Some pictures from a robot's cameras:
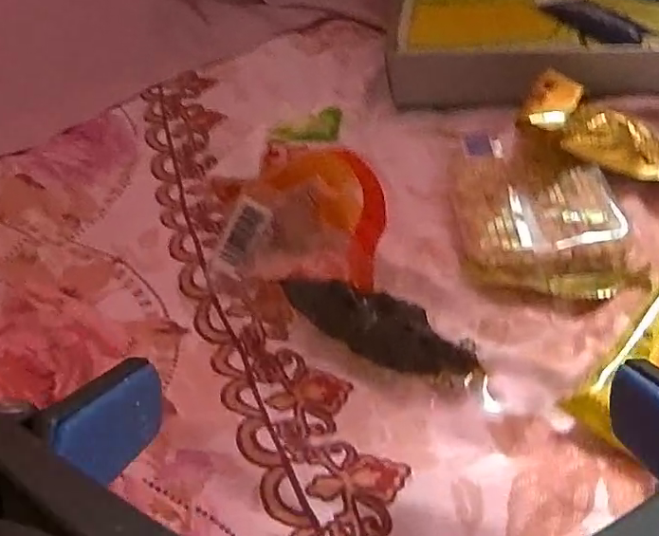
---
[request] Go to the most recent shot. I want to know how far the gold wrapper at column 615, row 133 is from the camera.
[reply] The camera is 33.1 centimeters from the gold wrapper at column 615, row 133.
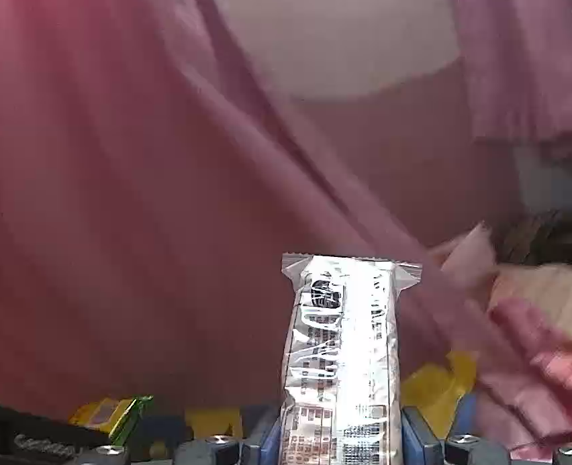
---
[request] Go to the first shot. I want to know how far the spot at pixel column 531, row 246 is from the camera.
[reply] I'd say 29.4 centimeters.
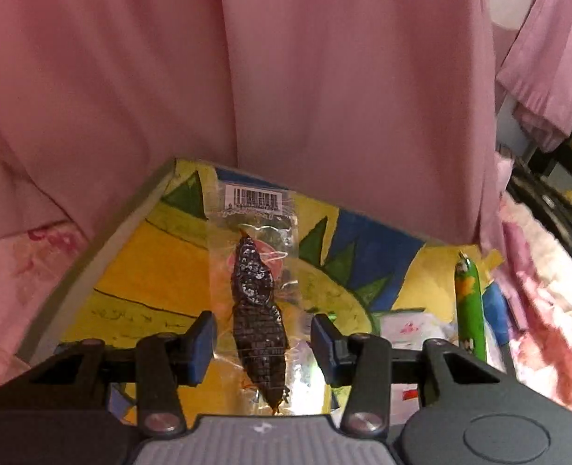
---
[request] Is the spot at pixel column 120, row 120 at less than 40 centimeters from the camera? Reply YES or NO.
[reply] YES
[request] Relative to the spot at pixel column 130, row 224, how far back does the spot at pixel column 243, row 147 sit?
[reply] Something like 7.4 centimeters.
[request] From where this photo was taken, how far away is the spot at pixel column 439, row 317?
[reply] Close to 27.9 centimeters.
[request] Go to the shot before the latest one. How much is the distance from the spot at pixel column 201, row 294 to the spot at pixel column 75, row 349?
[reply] About 13.5 centimeters, straight-line.
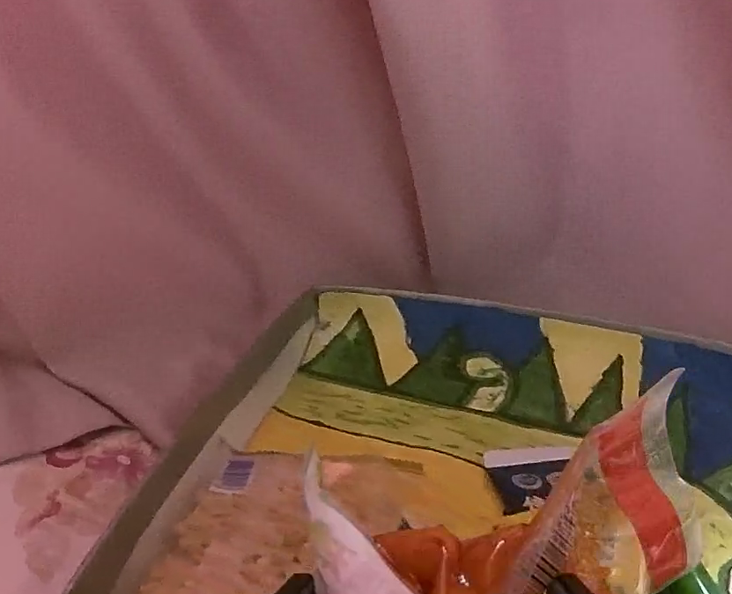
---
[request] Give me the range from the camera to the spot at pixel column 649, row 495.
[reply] Depth: 14.5 centimeters.
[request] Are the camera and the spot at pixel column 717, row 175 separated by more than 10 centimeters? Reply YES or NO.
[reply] YES
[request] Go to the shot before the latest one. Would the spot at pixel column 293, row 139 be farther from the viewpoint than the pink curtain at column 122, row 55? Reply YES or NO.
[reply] YES
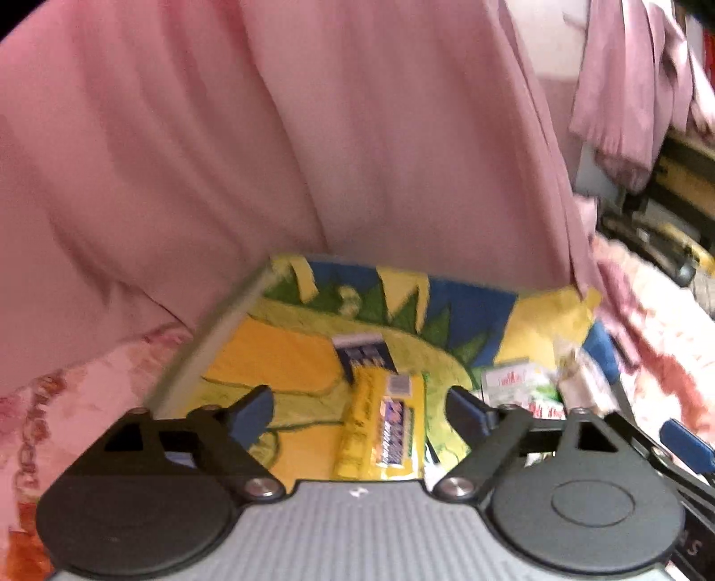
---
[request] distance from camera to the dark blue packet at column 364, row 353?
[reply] Maybe 27.8 centimeters.
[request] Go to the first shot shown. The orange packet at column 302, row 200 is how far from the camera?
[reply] Its depth is about 30.4 centimeters.
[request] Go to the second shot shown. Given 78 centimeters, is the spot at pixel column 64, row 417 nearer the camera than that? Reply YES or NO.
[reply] YES
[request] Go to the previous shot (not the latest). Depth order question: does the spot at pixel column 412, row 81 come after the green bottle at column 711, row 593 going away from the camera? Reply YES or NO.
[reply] YES
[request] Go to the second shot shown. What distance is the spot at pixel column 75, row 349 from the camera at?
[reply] About 43.6 centimeters.
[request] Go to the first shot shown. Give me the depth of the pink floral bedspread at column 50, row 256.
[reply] Maybe 33.9 centimeters.
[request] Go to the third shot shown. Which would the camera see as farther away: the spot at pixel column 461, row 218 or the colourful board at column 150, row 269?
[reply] Farther: the spot at pixel column 461, row 218
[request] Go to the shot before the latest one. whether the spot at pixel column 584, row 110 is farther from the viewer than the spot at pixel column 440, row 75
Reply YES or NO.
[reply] YES
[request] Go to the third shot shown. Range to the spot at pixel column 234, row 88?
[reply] About 28.2 centimeters.
